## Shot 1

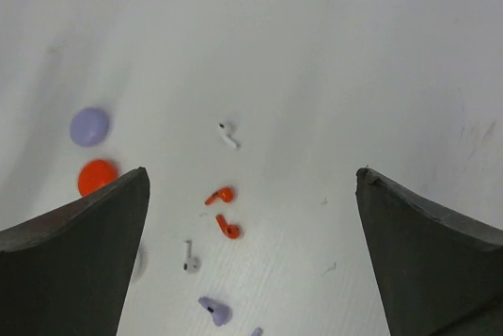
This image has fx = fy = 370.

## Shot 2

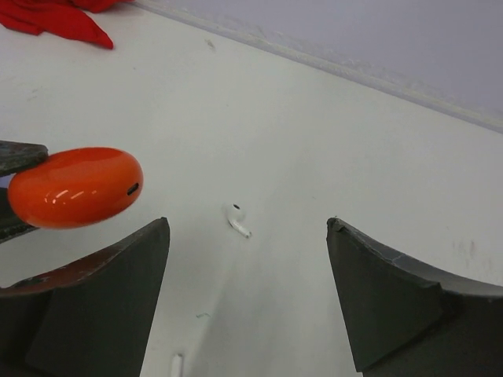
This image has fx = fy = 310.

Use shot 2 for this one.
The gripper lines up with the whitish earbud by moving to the left.
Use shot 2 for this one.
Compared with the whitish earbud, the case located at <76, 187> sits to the left in the photo.
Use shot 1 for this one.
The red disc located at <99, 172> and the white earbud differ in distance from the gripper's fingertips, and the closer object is the white earbud.
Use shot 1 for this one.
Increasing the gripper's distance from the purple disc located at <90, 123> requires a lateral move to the right.
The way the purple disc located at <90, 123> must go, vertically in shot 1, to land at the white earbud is down.
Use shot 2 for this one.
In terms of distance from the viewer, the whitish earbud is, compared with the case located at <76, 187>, farther.
